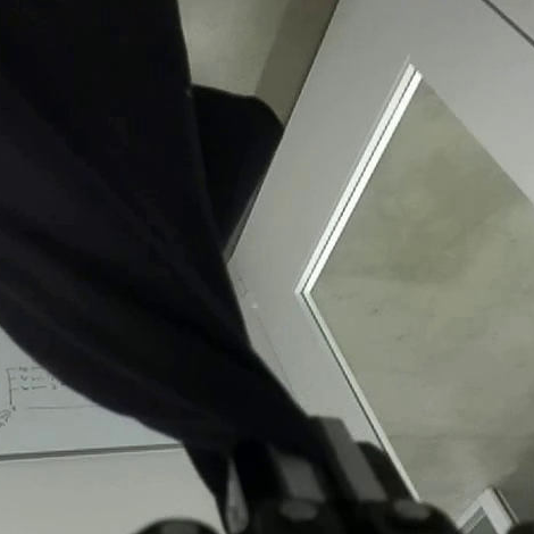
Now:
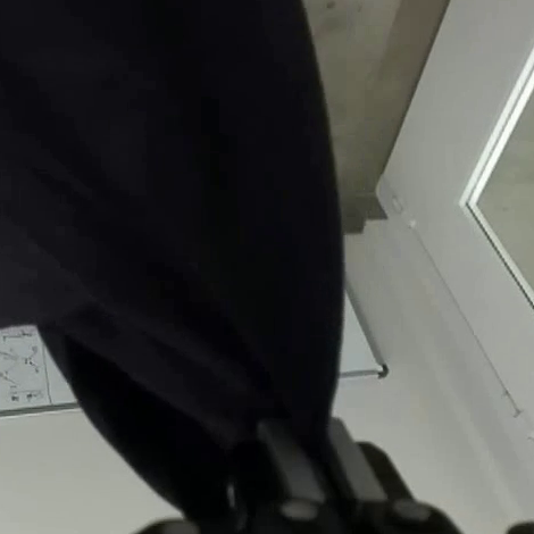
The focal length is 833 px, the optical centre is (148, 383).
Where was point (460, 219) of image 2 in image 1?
[295, 306]
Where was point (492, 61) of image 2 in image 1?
[326, 166]
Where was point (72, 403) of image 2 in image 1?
out of view
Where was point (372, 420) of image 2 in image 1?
hidden
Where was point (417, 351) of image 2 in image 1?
hidden
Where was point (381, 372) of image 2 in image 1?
hidden
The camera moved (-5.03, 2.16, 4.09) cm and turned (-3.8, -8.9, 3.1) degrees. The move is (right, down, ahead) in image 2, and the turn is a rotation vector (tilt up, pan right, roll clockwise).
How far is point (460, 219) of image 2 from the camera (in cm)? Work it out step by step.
Match in image 1: (295, 306)
Lens distortion: small
With the camera's turn undone = (295, 306) rotated by (3.8, 8.9, -3.1) degrees = (429, 234)
Disparity in x = 429 - 460 = -31 px
Pixels from centre = 429 - 148 = 281 px
Depth = (focal length * move right - pixels from centre * move ahead) / disparity = (833 * (-5.03) - 281 * 4.09) / (-31) = (-4189.99 - 1149.29) / (-31) = -5339.28 / (-31) = 172.2 cm
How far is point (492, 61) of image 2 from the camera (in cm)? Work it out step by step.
Match in image 1: (326, 166)
Lens distortion: small
With the camera's turn undone = (326, 166) rotated by (3.8, 8.9, -3.1) degrees = (458, 80)
Disparity in x = 458 - 492 = -34 px
Pixels from centre = 458 - 148 = 310 px
Depth = (focal length * move right - pixels from centre * move ahead) / disparity = (833 * (-5.03) - 310 * 4.09) / (-34) = (-4189.99 - 1267.9) / (-34) = -5457.89 / (-34) = 160.5 cm
